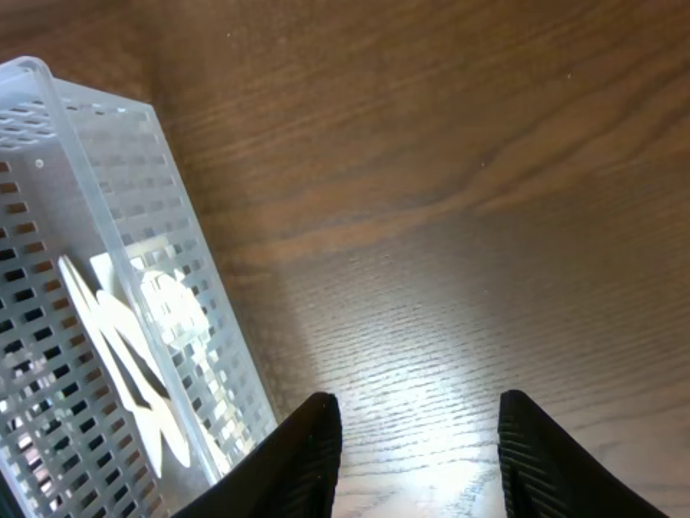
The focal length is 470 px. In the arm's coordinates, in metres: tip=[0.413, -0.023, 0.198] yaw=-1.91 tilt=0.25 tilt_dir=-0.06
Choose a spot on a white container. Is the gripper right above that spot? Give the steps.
White container: pixel (94, 164)
Going straight down, the gripper lands at: (435, 249)
Gap right in the image ≈ -0.158 m
Gap up in the image ≈ 0.052 m
Image right, in the arm's axes = (cos(yaw), sin(yaw)) = (cos(-1.91), sin(-1.91)) = (-0.333, -0.943)
Image up, in the arm's axes = (-sin(yaw), cos(yaw)) = (0.943, -0.333)
Move = gap right * image right + gap up * image up = -0.158 * (-0.333, -0.943) + 0.052 * (0.943, -0.333) = (0.102, 0.132) m
New position = tip + move = (0.413, -0.023) + (0.102, 0.132) = (0.515, 0.109) m
Length of the move = sqrt(0.102^2 + 0.132^2) = 0.167 m
Lined up (within 0.02 m)? 0.167 >= 0.02, so no
